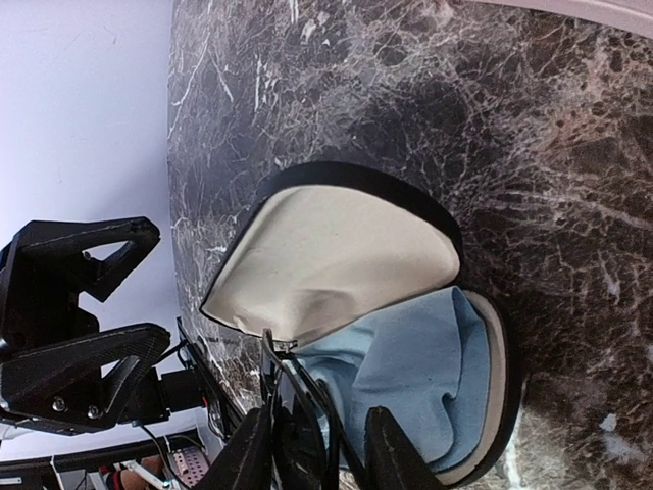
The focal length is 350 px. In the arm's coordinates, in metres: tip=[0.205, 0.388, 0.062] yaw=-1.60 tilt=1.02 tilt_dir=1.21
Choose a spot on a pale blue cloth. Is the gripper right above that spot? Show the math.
Pale blue cloth: at (413, 357)
Where the gripper would land: (436, 369)
Gap right in the image ≈ 0.011 m (as if seen from straight overhead; perspective puts the point's pixel left of the landing spot)
Gap up in the image ≈ 0.019 m
Image right, in the arm's axes = (cos(yaw), sin(yaw)) = (cos(-1.60), sin(-1.60)) = (-0.029, -1.000)
Image up, in the arm's axes = (-sin(yaw), cos(yaw)) = (1.000, -0.029)
Move = gap right * image right + gap up * image up = 0.011 * (-0.029, -1.000) + 0.019 * (1.000, -0.029) = (0.019, -0.012) m
New position = tip + move = (0.205, 0.388) + (0.019, -0.012) = (0.224, 0.376) m
Distance to move = sqrt(0.019^2 + (-0.012)^2) = 0.022 m
Lined up (within 0.02 m)? 0.022 >= 0.02, so no
